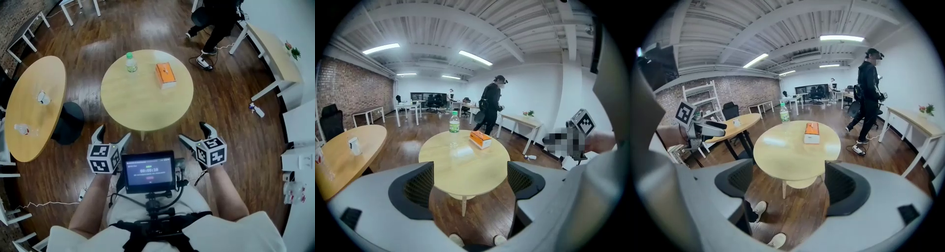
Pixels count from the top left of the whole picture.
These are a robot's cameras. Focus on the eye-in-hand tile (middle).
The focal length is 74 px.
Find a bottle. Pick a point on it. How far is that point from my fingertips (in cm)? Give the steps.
Where the fingertips would meet: at (477, 159), depth ≈ 11.0 cm
Bottle: at (454, 122), depth ≈ 42.0 cm
Ahead = object depth - fingertip depth = 42.0 - 11.0 = 31.0 cm
Right of the fingertips ≈ -11.1 cm
Down from the fingertips ≈ -7.2 cm
Total distance = sqrt(ahead^2 + right^2 + down^2) = sqrt(31.0^2 + (-11.1)^2 + (-7.2)^2) = 33.7 cm
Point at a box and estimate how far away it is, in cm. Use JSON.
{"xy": [480, 139], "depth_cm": 49.4}
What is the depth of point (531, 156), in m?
1.401
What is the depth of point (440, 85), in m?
5.186
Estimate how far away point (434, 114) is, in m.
4.048
